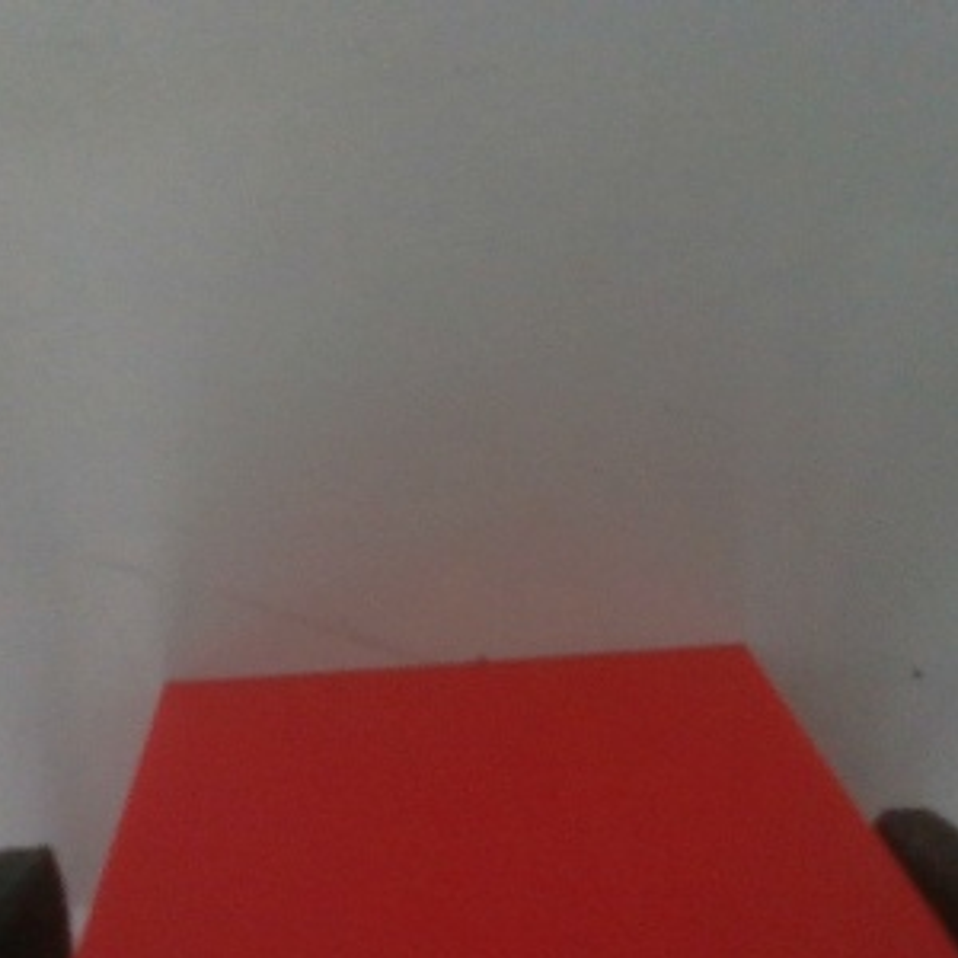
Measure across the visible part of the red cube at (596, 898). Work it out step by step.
Physical size ≈ 5.3 cm
Edges: (97, 898), (918, 898)
Size in the image = 918 - 97 = 821 px
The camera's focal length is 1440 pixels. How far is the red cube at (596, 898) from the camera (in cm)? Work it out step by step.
Distance from the camera = focal length × physical size / size in the image = 1440 × 5.3 / 821 = 9.3 cm
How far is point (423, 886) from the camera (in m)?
0.092
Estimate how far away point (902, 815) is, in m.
0.116
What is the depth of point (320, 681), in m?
0.126
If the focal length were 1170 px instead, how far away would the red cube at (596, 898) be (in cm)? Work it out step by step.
Distance from the camera = focal length × physical size / size in the image = 1170 × 5.3 / 821 = 7.6 cm
